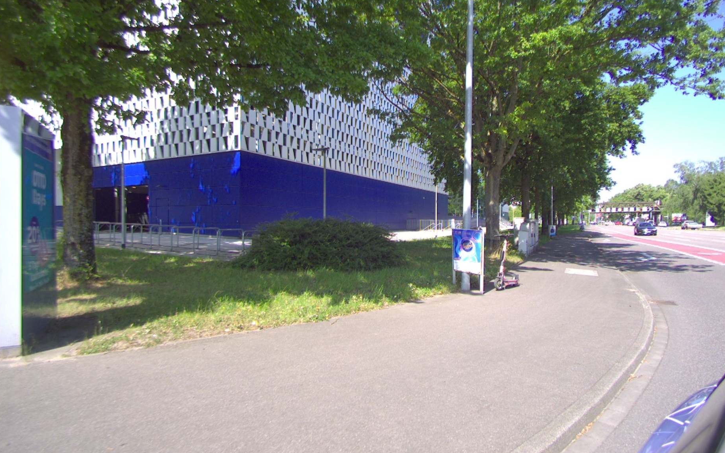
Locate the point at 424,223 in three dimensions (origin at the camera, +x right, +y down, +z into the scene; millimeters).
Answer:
(7762, -390, 48719)

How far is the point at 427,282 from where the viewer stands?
807 centimetres

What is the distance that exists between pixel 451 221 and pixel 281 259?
46.2 m

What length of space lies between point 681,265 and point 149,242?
21.2 meters

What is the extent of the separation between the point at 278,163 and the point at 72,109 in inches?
701

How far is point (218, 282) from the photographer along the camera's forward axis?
821cm

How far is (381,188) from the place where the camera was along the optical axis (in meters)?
37.7

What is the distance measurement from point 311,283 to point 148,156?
22493 millimetres

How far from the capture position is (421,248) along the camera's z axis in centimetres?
1765

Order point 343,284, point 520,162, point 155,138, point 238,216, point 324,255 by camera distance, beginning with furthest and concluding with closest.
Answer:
point 155,138 → point 520,162 → point 238,216 → point 324,255 → point 343,284

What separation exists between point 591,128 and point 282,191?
677 inches

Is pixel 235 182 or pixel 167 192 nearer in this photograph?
pixel 235 182

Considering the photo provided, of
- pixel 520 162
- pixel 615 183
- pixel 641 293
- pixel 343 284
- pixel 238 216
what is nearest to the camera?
pixel 343 284

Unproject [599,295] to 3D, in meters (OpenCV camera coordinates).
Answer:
(4.87, 1.36, 8.04)

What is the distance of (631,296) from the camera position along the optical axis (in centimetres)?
794

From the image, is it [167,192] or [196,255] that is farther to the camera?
[167,192]

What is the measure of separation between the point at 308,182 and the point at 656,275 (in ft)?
67.2

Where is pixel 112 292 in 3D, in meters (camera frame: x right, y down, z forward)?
(-4.52, 1.14, 7.10)

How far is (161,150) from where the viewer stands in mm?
25758

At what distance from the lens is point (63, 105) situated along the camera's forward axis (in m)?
6.91

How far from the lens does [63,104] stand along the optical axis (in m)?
6.97

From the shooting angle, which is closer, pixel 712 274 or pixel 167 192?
pixel 712 274

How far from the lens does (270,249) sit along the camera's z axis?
10622 millimetres
